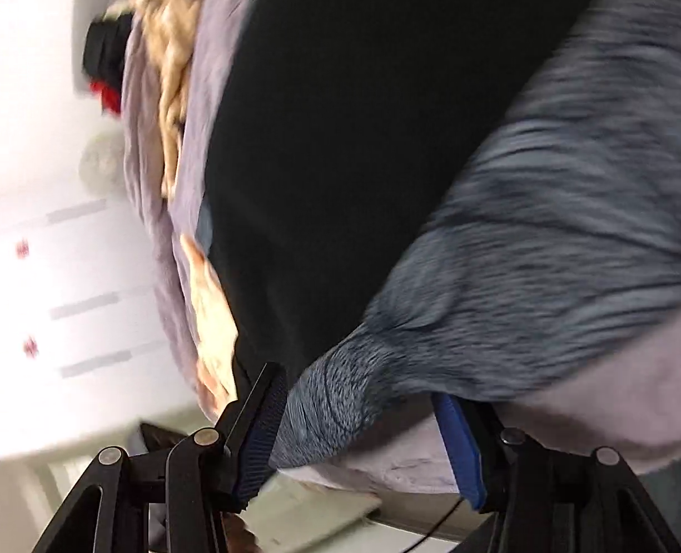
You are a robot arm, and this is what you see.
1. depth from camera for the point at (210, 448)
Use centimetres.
7.0 centimetres.
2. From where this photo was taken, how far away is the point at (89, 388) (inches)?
59.6 inches.
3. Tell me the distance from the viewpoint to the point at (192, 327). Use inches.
35.7 inches.
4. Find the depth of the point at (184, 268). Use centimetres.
86.8 centimetres.
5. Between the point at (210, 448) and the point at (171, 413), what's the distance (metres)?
2.101 metres.
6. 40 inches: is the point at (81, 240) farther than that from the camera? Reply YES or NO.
YES.
